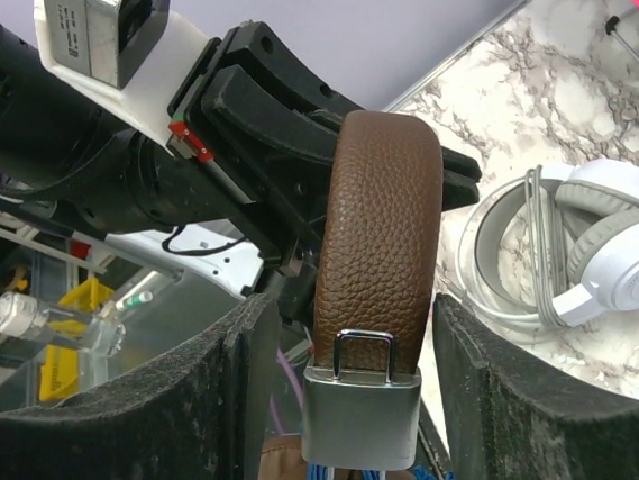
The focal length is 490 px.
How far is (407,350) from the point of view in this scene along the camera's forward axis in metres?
0.125

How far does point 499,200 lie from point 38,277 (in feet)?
8.804

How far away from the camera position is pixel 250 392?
0.381ft

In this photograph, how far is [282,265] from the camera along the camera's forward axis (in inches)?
9.56

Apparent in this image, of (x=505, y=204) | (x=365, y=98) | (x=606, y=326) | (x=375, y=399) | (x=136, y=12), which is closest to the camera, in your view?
(x=375, y=399)

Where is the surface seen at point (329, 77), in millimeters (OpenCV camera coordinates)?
(17, -250, 750)

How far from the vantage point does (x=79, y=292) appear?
7.865ft

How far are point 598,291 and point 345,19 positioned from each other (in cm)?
50.1

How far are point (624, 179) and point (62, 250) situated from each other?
112.84 inches

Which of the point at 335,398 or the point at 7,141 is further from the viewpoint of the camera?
the point at 7,141

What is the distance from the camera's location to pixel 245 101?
0.624 feet

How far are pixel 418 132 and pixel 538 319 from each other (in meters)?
0.372

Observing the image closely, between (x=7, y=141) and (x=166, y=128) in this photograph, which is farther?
(x=7, y=141)

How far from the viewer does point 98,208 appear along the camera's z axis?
27.1 centimetres

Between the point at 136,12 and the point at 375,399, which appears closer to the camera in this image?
the point at 375,399

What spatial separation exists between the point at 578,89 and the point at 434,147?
54.2 cm

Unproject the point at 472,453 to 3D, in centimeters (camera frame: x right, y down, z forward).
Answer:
(2.8, 4.0, 8.8)

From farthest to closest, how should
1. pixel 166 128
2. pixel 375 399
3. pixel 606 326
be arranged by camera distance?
1. pixel 606 326
2. pixel 166 128
3. pixel 375 399

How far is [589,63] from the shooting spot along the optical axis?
0.582 metres

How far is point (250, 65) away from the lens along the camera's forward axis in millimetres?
202

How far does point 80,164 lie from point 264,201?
0.298 feet

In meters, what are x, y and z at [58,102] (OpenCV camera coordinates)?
(-0.113, -0.060, 0.225)

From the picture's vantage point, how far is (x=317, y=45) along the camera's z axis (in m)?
0.705
